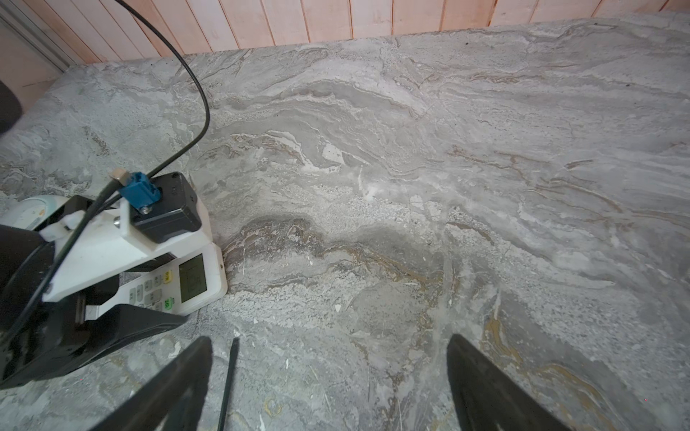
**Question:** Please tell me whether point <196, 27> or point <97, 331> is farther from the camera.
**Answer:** Point <196, 27>.

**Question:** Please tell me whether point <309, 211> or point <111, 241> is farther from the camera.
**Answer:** Point <309, 211>.

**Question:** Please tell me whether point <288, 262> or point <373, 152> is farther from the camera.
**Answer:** Point <373, 152>.

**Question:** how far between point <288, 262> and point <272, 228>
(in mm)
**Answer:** 41mm.

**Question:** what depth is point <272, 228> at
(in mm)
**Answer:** 259mm.

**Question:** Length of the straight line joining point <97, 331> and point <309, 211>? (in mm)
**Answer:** 184mm.

